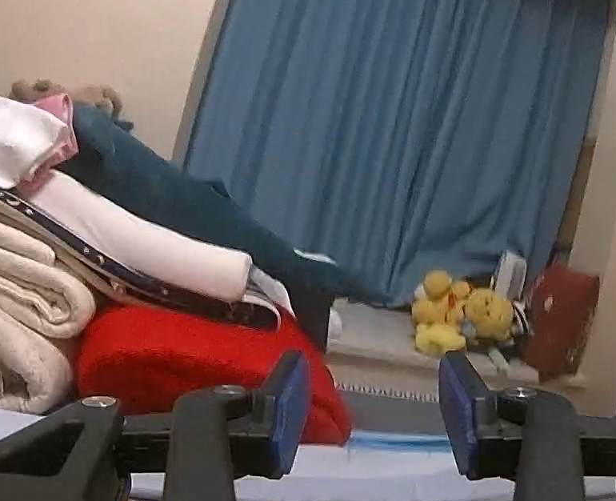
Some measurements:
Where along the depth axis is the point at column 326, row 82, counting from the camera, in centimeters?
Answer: 250.2 cm
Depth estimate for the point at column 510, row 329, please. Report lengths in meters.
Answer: 2.073 m
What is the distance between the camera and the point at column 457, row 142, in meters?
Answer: 2.638 m
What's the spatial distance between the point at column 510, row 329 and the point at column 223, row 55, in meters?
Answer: 1.631 m
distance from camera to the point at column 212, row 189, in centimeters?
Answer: 146.1 cm
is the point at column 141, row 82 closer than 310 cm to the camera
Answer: yep
